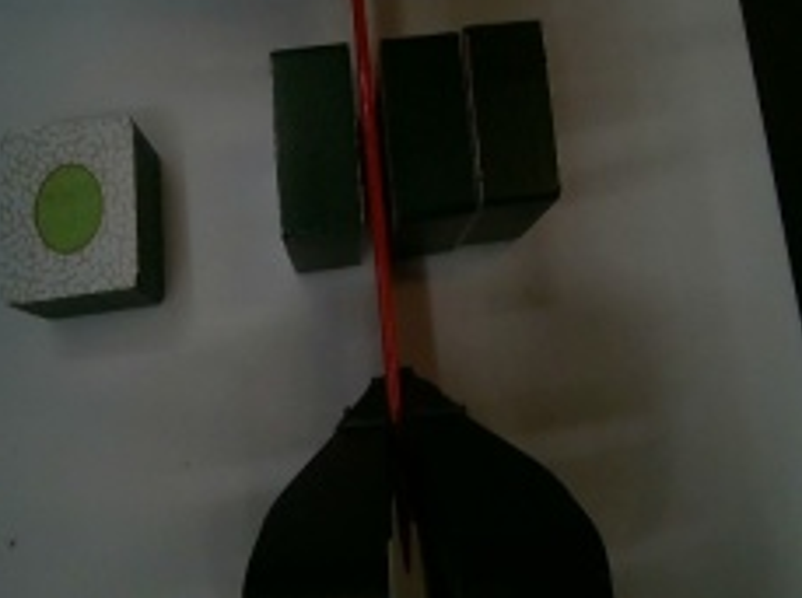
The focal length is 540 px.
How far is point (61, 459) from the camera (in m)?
0.151
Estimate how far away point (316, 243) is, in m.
0.127
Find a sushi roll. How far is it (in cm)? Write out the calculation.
Position in the image: (418, 141)
Edges: (388, 148), (472, 140)
Apparent size = sqrt((472 - 388)^2 + (148 - 140)^2) = 84 px
Actual size: about 1.9 cm
Depth = focal length * actual size / apparent size = 540 * 1.9 / 84 = 12.2 cm
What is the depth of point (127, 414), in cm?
15.2
